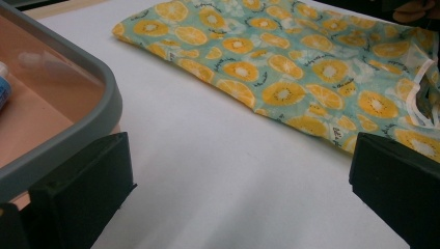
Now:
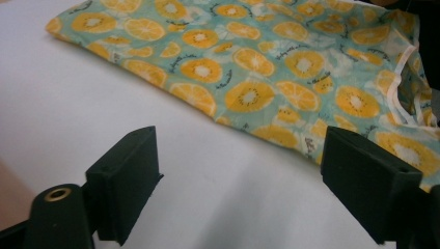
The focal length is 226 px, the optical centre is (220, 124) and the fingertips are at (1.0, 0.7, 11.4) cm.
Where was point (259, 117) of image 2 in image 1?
[293, 109]
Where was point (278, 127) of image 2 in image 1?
[310, 117]
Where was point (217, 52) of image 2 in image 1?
[253, 57]
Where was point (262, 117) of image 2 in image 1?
[295, 109]
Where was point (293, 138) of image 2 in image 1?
[322, 127]
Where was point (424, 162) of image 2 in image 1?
[438, 154]
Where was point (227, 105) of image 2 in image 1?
[264, 99]
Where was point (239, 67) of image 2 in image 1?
[273, 70]
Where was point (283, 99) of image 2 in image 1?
[313, 97]
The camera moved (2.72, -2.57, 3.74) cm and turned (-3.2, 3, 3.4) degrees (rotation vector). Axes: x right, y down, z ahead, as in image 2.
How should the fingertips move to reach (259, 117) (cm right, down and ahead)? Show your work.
Same point in image 1: (293, 109)
Lens distortion: small
With the camera's turn undone = (293, 109) rotated by (3.2, -3, -3.4) degrees = (279, 93)
Disparity in y = 93 − 117 = -24 px
Pixels from centre = 93 − 124 = -31 px
Depth = (focal length × move down − pixels from centre × move ahead) ÷ disparity = (226 × (-2.57) − (-31) × 3.74) ÷ (-24) = (-580.82 − (-115.94)) ÷ (-24) = -464.88 ÷ (-24) = 19.4 cm
Right of the camera = (x − centre x) × depth ÷ focal length = (259 − 220) × 19.4 ÷ 226 = 3.3 cm
Down from the camera = (y − centre y) × depth ÷ focal length = (117 − 124) × 19.4 ÷ 226 = -0.6 cm
From the fingertips = (right, down, depth) − fingertips = (3.3, -0.6, 19.4) − (1.0, 0.7, 11.4) = (2.3, -1.3, 8.0) cm
If I closed now, would that point be between the fingertips? no
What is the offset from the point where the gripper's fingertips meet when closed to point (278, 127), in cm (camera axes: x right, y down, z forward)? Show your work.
Same point in image 1: (310, 117)
Lens distortion: small
With the camera's turn undone = (310, 117) rotated by (3.2, -3, -3.4) degrees = (296, 100)
Disparity in y = 100 − 127 = -27 px
Pixels from centre = 100 − 124 = -24 px
Depth = (focal length × move down − pixels from centre × move ahead) ÷ disparity = (226 × (-2.57) − (-24) × 3.74) ÷ (-27) = (-580.82 − (-89.76)) ÷ (-27) = -491.06 ÷ (-27) = 18.2 cm
Right of the camera = (x − centre x) × depth ÷ focal length = (278 − 220) × 18.2 ÷ 226 = 4.7 cm
Down from the camera = (y − centre y) × depth ÷ focal length = (127 − 124) × 18.2 ÷ 226 = 0.2 cm
From the fingertips = (right, down, depth) − fingertips = (4.7, 0.2, 18.2) − (1.0, 0.7, 11.4) = (3.7, -0.5, 6.8) cm
If I closed now, would that point be between the fingertips? no
